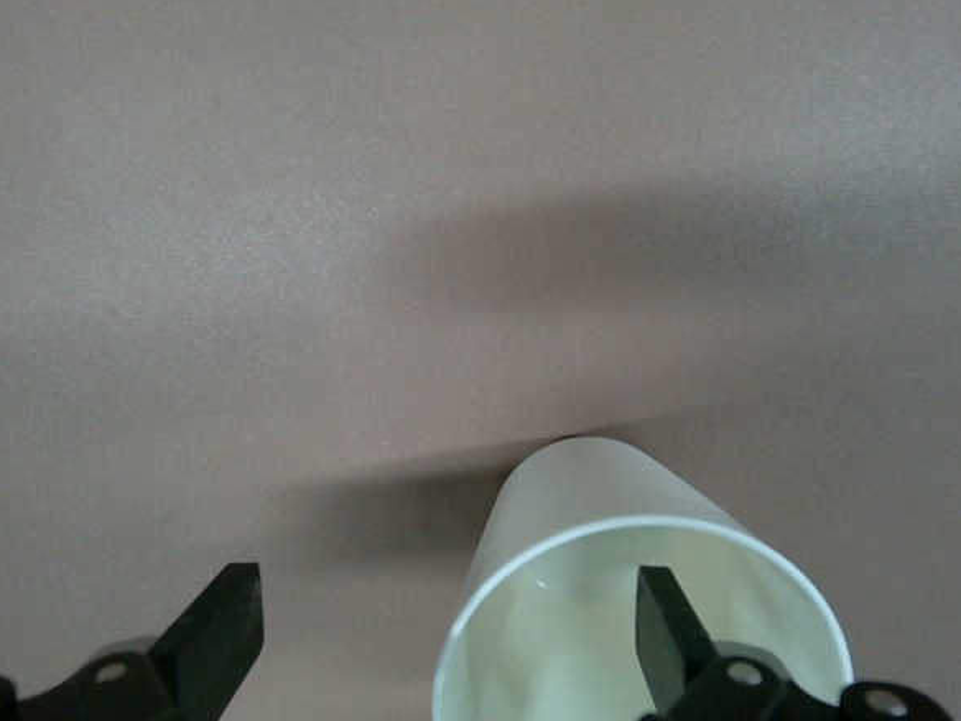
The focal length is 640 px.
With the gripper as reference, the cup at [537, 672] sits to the right.
